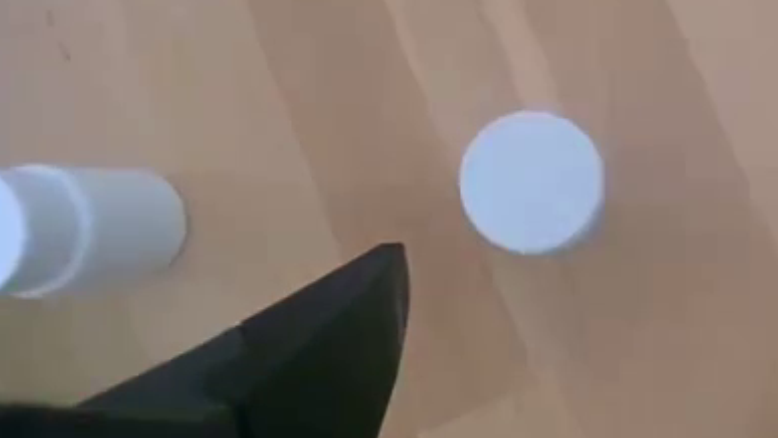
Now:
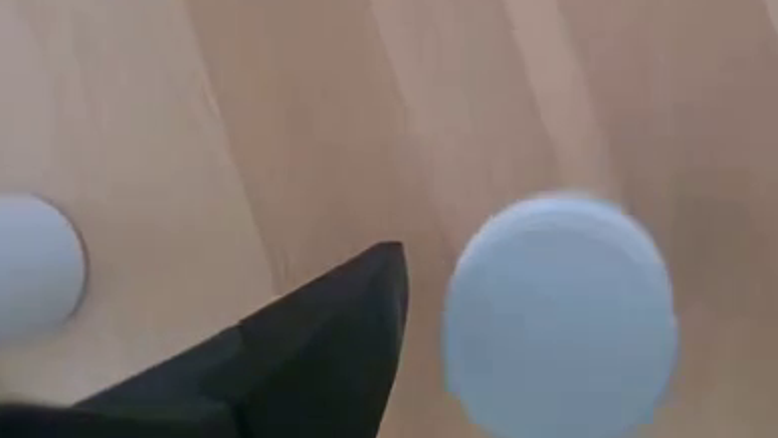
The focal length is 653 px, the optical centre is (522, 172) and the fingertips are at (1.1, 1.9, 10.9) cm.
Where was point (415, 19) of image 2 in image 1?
[423, 27]
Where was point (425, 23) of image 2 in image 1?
[430, 29]
